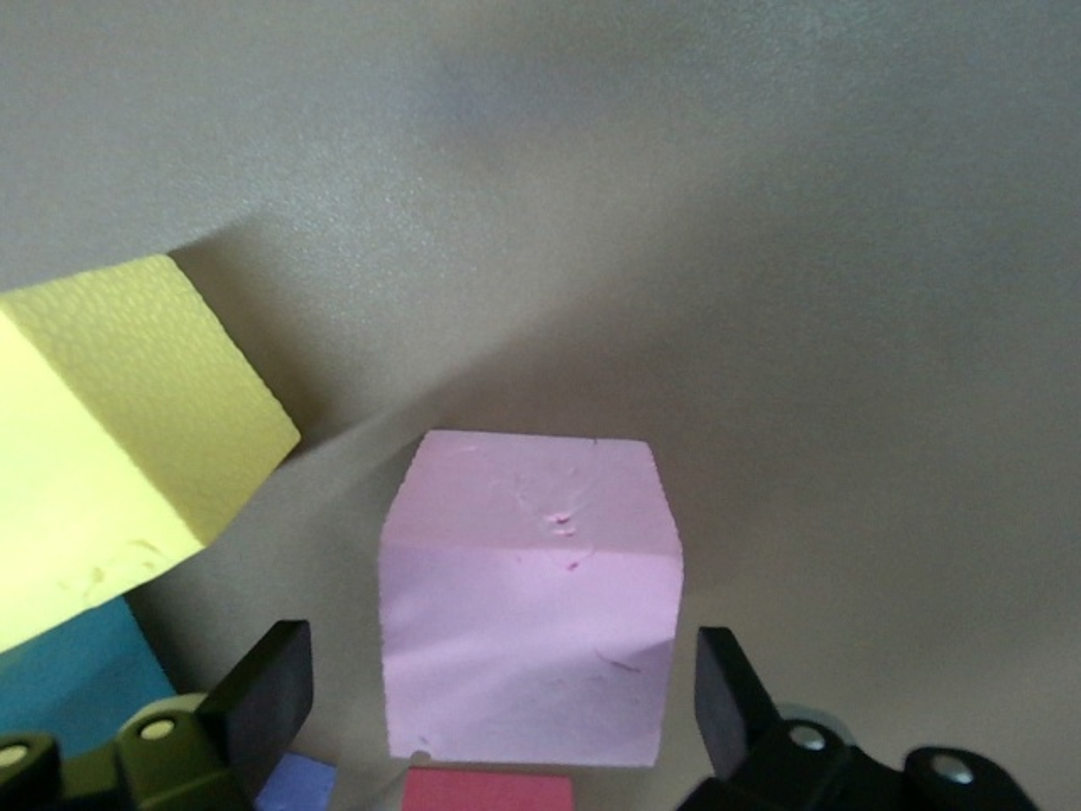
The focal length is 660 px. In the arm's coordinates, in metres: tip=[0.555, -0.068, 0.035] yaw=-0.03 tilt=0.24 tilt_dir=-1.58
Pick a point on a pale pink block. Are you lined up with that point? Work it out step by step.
Pale pink block: pixel (527, 602)
Where the gripper would land: (504, 660)
Gap right in the image ≈ 0.006 m
Gap up in the image ≈ 0.029 m
Image right, in the arm's axes = (cos(yaw), sin(yaw)) = (cos(-0.03), sin(-0.03)) = (1.000, -0.030)
Image up, in the arm's axes = (-sin(yaw), cos(yaw)) = (0.030, 1.000)
Move = gap right × image right + gap up × image up = 0.006 × (1.000, -0.030) + 0.029 × (0.030, 1.000) = (0.007, 0.029) m
Goal = tip + move = (0.555, -0.068) + (0.007, 0.029) = (0.562, -0.039) m
Distance to move = √(0.007² + 0.029²) = 0.030 m
Lined up (within 0.02 m)? 0.030 ≥ 0.02, so no
